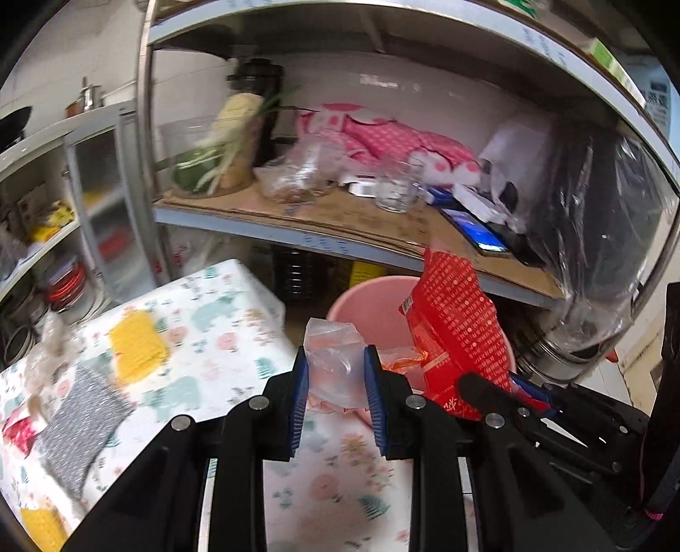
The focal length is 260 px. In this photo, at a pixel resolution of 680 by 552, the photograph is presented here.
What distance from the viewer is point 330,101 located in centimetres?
56.3

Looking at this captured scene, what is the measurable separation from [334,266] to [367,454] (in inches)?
25.16

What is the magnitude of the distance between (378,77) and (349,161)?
28.6 cm

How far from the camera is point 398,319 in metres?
0.365

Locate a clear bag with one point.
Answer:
(332, 361)

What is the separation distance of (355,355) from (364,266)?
21.83 inches

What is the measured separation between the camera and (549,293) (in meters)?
0.332

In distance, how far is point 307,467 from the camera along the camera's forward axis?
16.6 cm

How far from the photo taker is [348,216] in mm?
403

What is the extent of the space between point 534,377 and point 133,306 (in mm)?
768

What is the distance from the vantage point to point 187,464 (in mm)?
52

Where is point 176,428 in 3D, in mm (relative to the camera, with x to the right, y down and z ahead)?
(-50, 43, 61)

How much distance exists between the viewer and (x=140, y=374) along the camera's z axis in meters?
0.191

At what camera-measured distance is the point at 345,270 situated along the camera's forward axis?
728 millimetres

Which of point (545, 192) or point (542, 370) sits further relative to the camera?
point (542, 370)

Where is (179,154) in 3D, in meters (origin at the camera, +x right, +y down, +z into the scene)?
(-0.299, -0.252, 0.379)

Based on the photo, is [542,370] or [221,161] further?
[542,370]

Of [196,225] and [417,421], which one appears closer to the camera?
[417,421]
